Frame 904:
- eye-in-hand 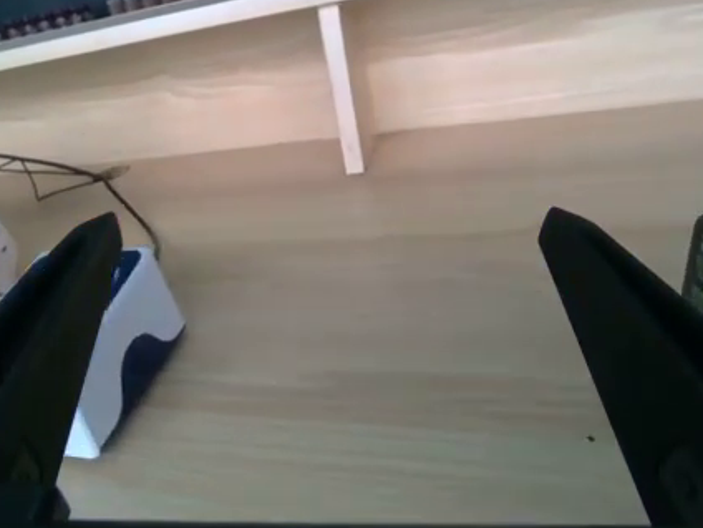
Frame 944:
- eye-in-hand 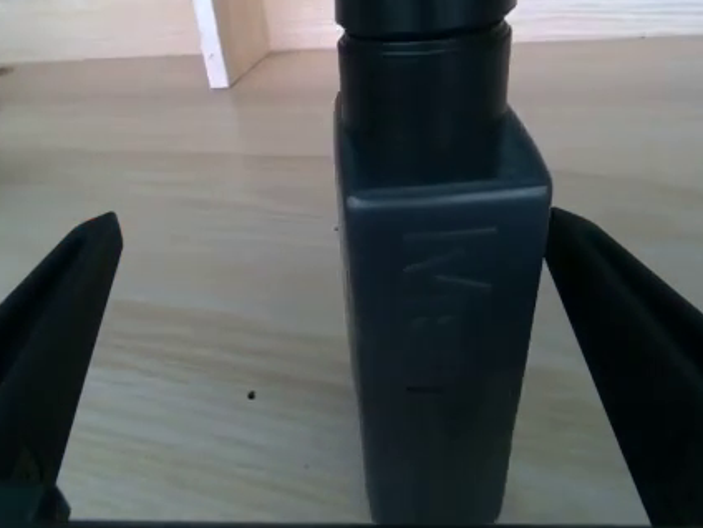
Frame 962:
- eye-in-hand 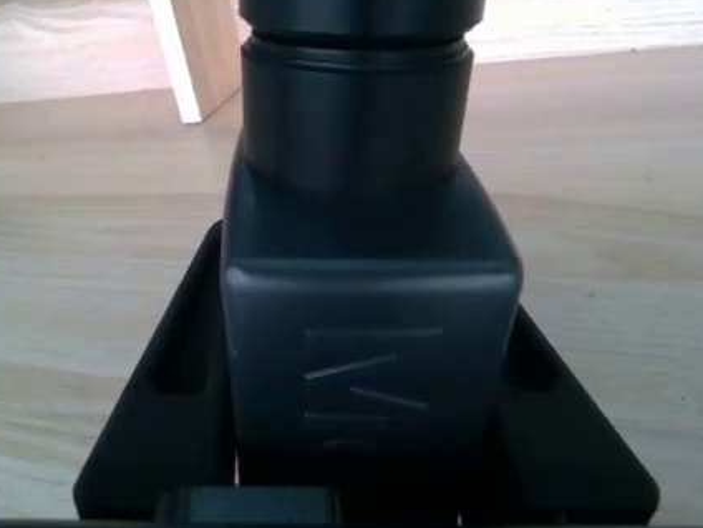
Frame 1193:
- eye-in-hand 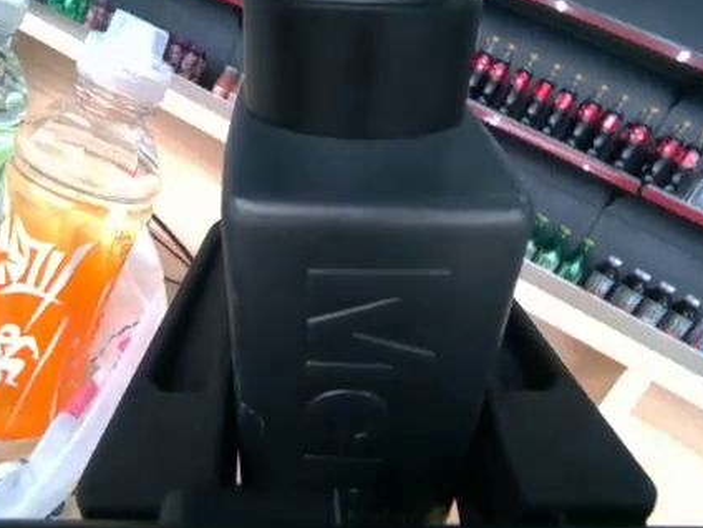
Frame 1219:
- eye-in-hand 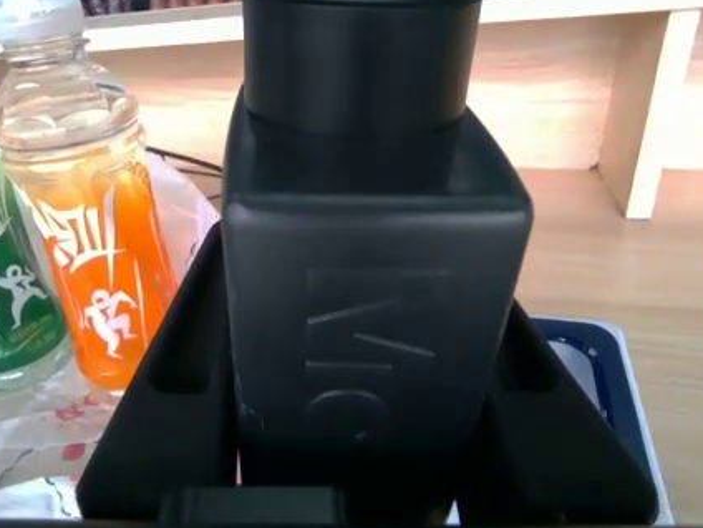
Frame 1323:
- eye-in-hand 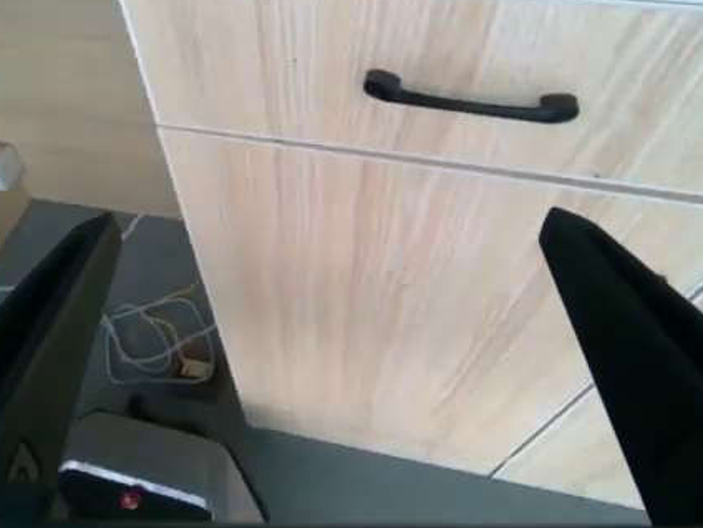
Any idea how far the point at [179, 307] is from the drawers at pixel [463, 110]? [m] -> Somewhere around 0.969 m.
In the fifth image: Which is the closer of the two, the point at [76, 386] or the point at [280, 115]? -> The point at [280, 115] is nearer.
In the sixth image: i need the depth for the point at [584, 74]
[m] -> Around 0.344 m.
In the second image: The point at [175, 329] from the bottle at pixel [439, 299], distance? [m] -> About 0.148 m.
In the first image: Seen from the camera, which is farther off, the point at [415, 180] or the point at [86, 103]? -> The point at [86, 103].
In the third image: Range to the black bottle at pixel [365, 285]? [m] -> It's roughly 0.063 m from the lens.
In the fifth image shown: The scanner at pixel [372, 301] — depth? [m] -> The depth is 0.063 m.
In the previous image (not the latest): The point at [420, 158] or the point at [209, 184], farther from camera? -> I'd go with the point at [209, 184].
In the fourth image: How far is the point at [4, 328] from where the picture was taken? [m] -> It's 0.234 m away.
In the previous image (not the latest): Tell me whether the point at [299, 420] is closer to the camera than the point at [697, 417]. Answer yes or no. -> Yes.
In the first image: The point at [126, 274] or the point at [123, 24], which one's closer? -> The point at [126, 274] is in front.
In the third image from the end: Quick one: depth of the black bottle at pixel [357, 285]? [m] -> Estimated at 0.062 m.
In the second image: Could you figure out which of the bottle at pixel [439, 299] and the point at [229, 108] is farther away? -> My answer is the point at [229, 108].
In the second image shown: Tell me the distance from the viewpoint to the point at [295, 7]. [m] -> The point at [295, 7] sits about 0.471 m away.
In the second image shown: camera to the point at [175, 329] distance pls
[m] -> 0.216 m.
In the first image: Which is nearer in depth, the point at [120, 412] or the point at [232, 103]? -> It looks like the point at [120, 412] is nearer.
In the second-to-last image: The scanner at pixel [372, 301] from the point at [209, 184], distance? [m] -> It comes to 0.535 m.
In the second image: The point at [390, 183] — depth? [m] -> Maybe 0.089 m.
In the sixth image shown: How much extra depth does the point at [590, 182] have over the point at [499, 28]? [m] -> by 0.084 m
